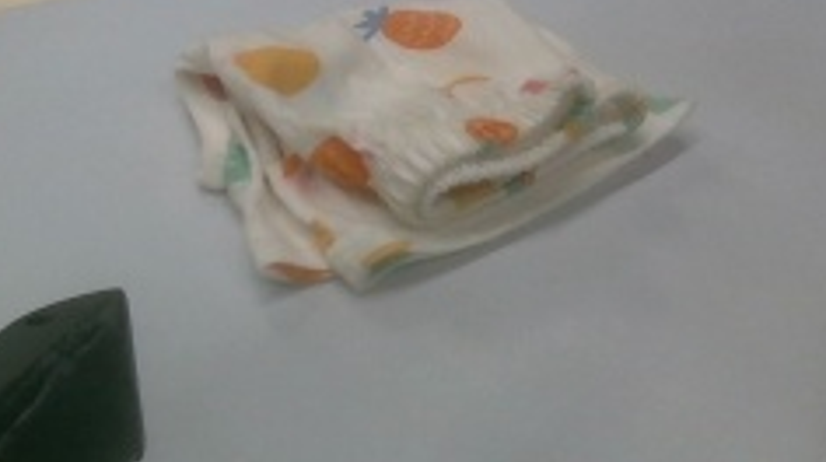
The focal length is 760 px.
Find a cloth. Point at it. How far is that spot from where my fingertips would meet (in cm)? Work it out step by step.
Where the fingertips would meet: pixel (478, 320), depth ≈ 11.4 cm
Cloth: pixel (411, 120), depth ≈ 24.0 cm
Forward = object depth - fingertip depth = 24.0 - 11.4 = 12.6 cm
Right of the fingertips ≈ -1.0 cm
Down from the fingertips ≈ -5.5 cm
Straight-line distance = √(forward² + right² + down²) = √(12.6² + (-1.0)² + (-5.5)²) = 13.8 cm
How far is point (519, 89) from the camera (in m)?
0.266
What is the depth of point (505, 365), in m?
0.208
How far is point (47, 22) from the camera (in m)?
0.337
